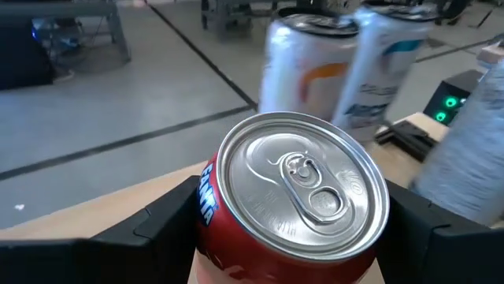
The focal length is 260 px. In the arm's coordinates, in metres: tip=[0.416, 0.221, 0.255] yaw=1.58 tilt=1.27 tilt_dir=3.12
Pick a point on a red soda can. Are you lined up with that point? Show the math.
Red soda can: pixel (293, 185)
Spot straight below the gripper: (277, 188)
Offset right in the picture ≈ 0.000 m
Offset up in the picture ≈ -0.019 m
Picture right, in the arm's axes = (cos(yaw), sin(yaw)) = (cos(1.58), sin(1.58)) = (-0.009, 1.000)
Picture up, in the arm's axes = (-sin(yaw), cos(yaw)) = (-1.000, -0.009)
Move = offset right · picture right + offset up · picture up = 0.000 · (-0.009, 1.000) + (-0.019) · (-1.000, -0.009) = (0.019, 0.000) m
Target = tip + move = (0.416, 0.221) + (0.019, 0.000) = (0.435, 0.221) m
Distance to move = √(0.019² + 0.000²) = 0.019 m
Lined up (within 0.02 m)? 0.019 < 0.02, so yes
